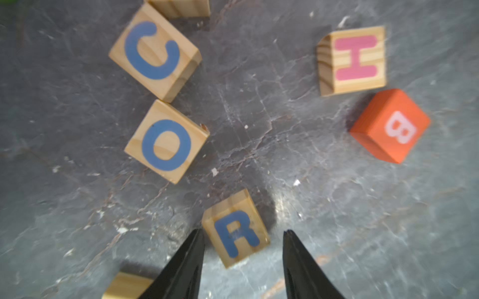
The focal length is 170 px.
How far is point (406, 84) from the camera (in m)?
0.108
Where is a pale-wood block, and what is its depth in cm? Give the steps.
Location: (168, 139)
Edge pixels: (140, 124), (193, 158)
Size in the image = sqrt((193 - 140)**2 + (158 - 124)**2) = 63 px
Actual size ~ 3.0 cm
Distance = focal length * actual size / size in the image = 170 * 3.0 / 63 = 8.1 cm
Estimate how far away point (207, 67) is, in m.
0.095
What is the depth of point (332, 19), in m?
0.099
